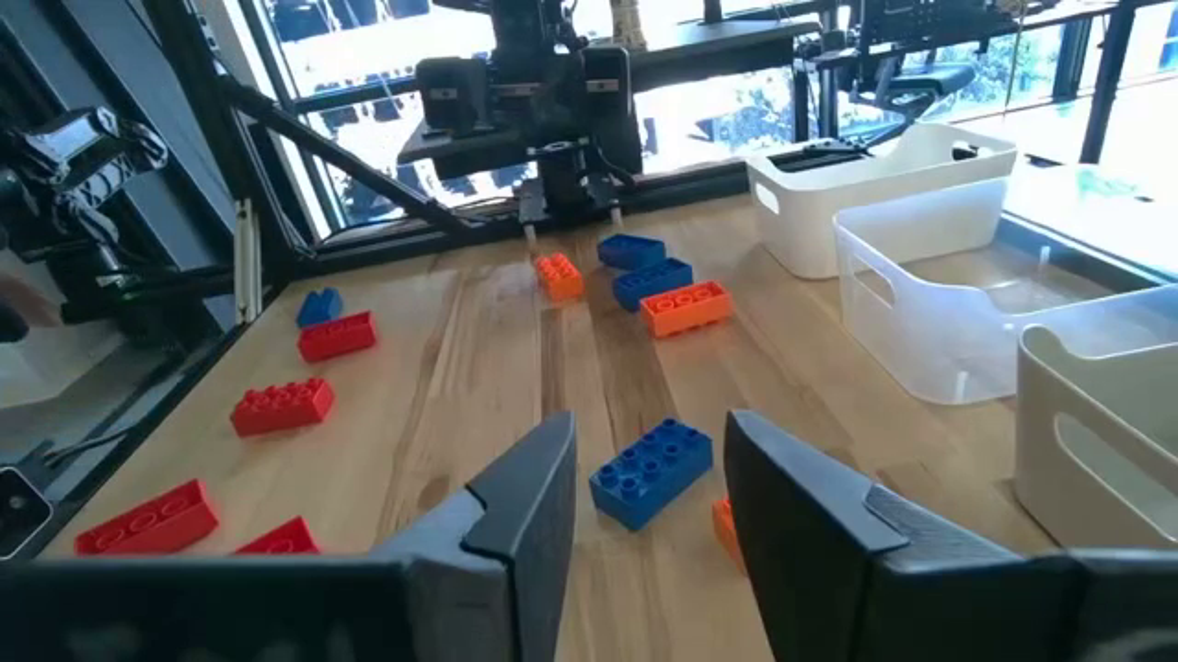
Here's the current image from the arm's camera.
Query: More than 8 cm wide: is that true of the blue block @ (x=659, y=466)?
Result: No
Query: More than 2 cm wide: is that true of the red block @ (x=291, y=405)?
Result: Yes
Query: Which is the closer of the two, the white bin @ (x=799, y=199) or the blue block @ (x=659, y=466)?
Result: The blue block
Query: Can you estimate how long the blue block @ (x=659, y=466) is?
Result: 6.6 cm
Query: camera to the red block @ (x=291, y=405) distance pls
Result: 43.1 cm
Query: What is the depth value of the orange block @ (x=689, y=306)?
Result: 46.1 cm
